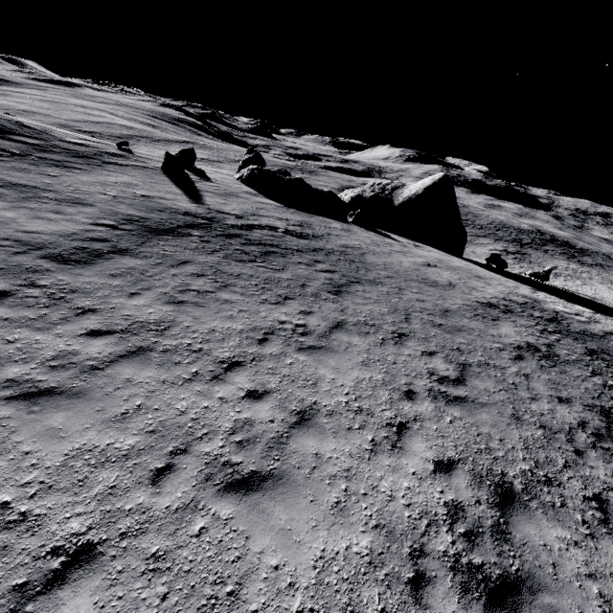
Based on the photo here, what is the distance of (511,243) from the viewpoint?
60.3m

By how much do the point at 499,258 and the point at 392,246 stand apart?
13.4 meters

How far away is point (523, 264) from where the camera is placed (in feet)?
164

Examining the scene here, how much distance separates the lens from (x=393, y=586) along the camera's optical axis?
167 inches

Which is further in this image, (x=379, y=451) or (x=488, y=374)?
(x=488, y=374)

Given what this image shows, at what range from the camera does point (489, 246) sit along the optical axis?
56531 millimetres

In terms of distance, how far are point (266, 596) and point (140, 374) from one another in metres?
4.57

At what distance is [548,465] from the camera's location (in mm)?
6809

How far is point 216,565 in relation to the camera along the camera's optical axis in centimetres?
403

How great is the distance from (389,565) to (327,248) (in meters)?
13.8

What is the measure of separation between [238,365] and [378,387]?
3575mm

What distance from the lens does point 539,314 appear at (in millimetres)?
15383

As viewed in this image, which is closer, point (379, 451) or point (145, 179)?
point (379, 451)

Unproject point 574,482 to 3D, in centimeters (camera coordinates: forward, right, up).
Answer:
(657, 574, -377)

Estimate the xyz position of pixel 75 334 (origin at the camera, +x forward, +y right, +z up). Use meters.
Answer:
(7.09, -5.35, -0.65)

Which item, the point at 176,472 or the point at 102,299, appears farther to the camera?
the point at 102,299

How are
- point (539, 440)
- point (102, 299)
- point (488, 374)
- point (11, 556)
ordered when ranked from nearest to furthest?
point (11, 556), point (539, 440), point (102, 299), point (488, 374)

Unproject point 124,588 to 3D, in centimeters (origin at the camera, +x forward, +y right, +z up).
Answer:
(365, -217, -336)

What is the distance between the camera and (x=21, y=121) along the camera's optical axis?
23.4m

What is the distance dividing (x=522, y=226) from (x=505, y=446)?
85035 mm

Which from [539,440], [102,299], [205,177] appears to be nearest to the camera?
[539,440]

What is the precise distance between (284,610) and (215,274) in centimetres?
941

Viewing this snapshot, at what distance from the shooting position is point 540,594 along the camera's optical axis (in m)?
4.57
